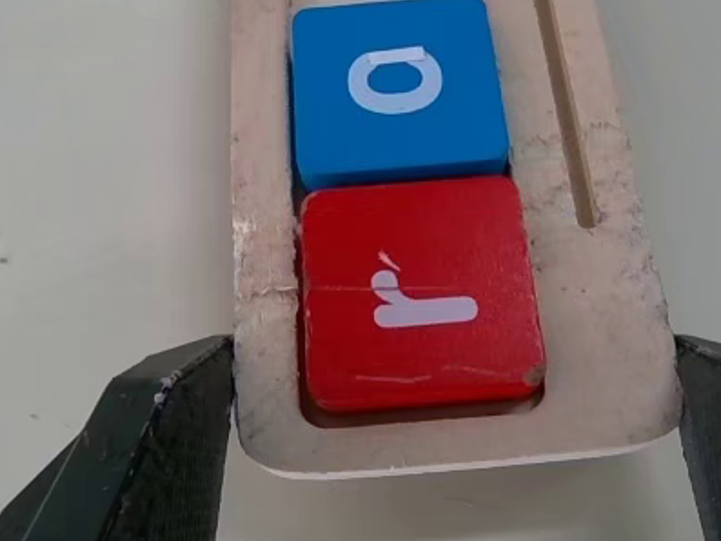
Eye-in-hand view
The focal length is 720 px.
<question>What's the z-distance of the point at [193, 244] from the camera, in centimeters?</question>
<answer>Approximately 12 cm</answer>
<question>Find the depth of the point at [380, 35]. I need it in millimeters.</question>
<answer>Approximately 108 mm</answer>
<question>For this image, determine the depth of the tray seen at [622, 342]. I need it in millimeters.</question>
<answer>Approximately 93 mm</answer>
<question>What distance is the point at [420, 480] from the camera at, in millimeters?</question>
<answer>Approximately 100 mm</answer>
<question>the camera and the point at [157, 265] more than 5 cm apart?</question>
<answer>Yes</answer>
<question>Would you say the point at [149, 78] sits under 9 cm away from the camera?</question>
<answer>No</answer>
